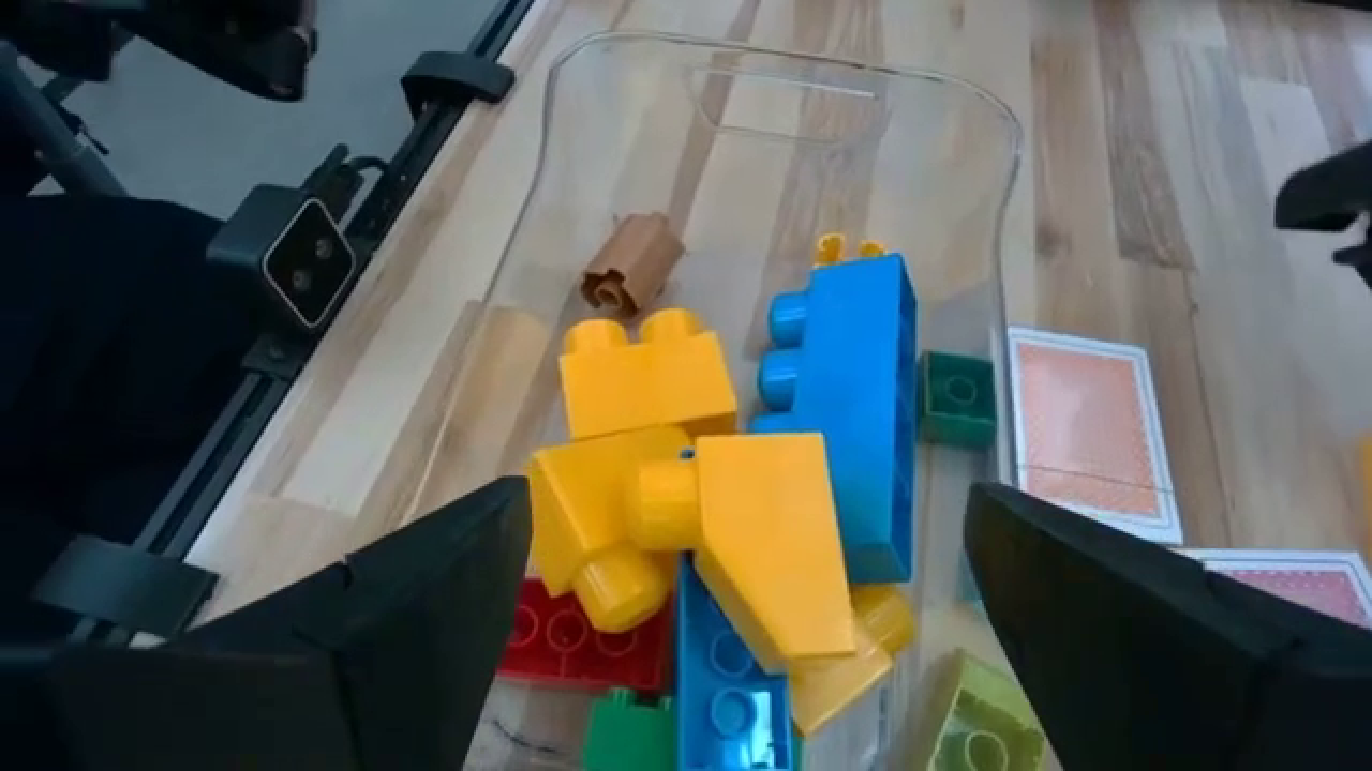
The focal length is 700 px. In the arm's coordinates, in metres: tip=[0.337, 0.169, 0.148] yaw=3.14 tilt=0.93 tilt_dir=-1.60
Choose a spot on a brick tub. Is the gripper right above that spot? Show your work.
Brick tub: pixel (644, 150)
Going straight down, the gripper lands at: (706, 661)
Error right in the image ≈ -0.027 m
Error up in the image ≈ 0.277 m
Image right, in the arm's axes = (cos(yaw), sin(yaw)) = (cos(3.14), sin(3.14)) = (-1.000, 0.002)
Image up, in the arm's axes = (-sin(yaw), cos(yaw)) = (-0.002, -1.000)
Move = error right · image right + error up · image up = -0.027 · (-1.000, 0.002) + 0.277 · (-0.002, -1.000) = (0.026, -0.277) m
Target = tip + move = (0.337, 0.169) + (0.026, -0.277) = (0.363, -0.108) m
Length of the move = √(0.026² + (-0.277)²) = 0.278 m
Lined up (within 0.02 m)? 0.278 ≥ 0.02, so no
